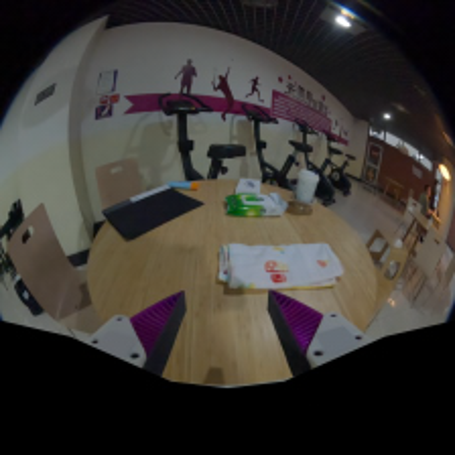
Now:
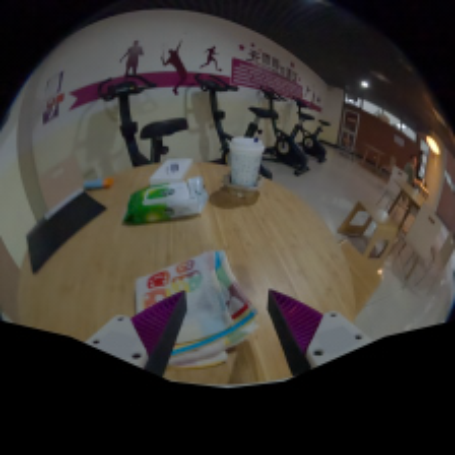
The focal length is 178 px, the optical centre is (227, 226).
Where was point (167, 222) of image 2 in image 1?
[260, 218]
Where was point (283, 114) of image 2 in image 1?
[315, 148]
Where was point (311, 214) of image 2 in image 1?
[345, 224]
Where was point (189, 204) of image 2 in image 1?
[276, 208]
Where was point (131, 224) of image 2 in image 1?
[234, 216]
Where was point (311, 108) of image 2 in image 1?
[339, 142]
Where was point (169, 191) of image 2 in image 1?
[260, 198]
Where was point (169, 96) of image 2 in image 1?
[218, 121]
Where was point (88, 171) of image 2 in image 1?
[136, 177]
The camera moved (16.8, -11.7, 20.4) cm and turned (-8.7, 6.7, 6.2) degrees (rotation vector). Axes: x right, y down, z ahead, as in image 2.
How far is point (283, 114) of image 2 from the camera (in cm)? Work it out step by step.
In image 1: (315, 148)
Lens distortion: too large to triangulate
Depth by eye ≈ 327.6 cm
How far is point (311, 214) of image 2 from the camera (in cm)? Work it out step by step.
In image 1: (345, 224)
Lens distortion: too large to triangulate
Depth by eye ≈ 44.5 cm
